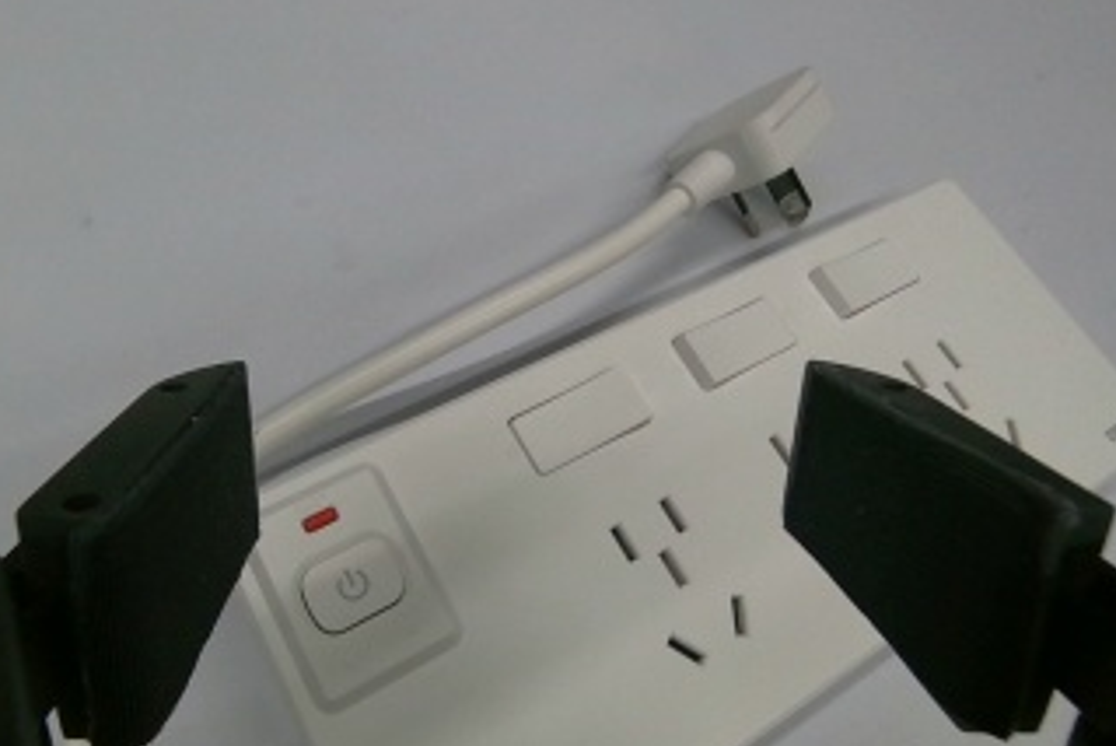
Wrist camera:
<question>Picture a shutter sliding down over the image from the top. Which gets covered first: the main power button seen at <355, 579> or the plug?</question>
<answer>The plug</answer>
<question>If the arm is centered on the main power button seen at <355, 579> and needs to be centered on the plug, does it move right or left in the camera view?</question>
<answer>Right</answer>
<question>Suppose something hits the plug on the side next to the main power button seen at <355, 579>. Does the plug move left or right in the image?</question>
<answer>Right</answer>
